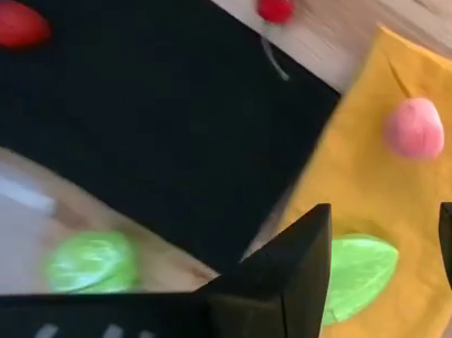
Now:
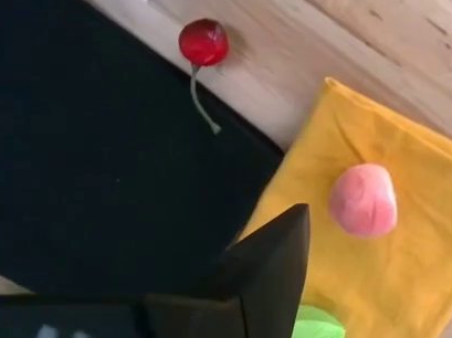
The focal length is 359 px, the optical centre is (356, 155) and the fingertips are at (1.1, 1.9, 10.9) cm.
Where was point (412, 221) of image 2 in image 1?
out of view
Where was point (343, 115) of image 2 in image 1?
[395, 57]
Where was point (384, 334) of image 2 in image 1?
[431, 258]
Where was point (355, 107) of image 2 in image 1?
[406, 49]
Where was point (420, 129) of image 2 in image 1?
out of view
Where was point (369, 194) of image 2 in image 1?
[419, 120]
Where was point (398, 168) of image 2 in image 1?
[442, 103]
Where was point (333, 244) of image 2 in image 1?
[385, 174]
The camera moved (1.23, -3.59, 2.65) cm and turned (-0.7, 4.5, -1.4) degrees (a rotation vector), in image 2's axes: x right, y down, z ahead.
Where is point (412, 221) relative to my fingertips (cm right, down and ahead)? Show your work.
Same point in image 1: out of view, so can't triangulate
Estimated depth ≈ 18.3 cm
Right of the camera = (x - centre x) × depth / focal length = (412 - 356) × 18.3 / 359 = 2.9 cm
Down from the camera = (y - centre y) × depth / focal length = (221 - 155) × 18.3 / 359 = 3.4 cm
Offset = (right, down, depth) - fingertips = (2.9, 3.4, 18.3) - (1.1, 1.9, 10.9) = (1.8, 1.5, 7.4) cm
Is that point where the fingertips would close? no
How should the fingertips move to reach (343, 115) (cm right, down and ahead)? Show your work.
Same point in image 1: (395, 57)
Lens distortion: small
Corrected for the turn = (395, 57) rotated by (0.7, -4.5, 1.4) degrees = (369, 53)
Disparity in y = 53 - 115 = -62 px
Pixels from centre = 53 - 155 = -102 px
Depth = (focal length × move down - pixels from centre × move ahead) / disparity = (359 × (-3.59) - (-102) × 2.65) / (-62) = (-1288.81 - (-270.3)) / (-62) = -1018.51 / (-62) = 16.4 cm
Right of the camera = (x - centre x) × depth / focal length = (343 - 356) × 16.4 / 359 = -0.6 cm
Down from the camera = (y - centre y) × depth / focal length = (115 - 155) × 16.4 / 359 = -1.8 cm
Offset = (right, down, depth) - fingertips = (-0.6, -1.8, 16.4) - (1.1, 1.9, 10.9) = (-1.7, -3.7, 5.5) cm
Is that point where the fingertips would close? no
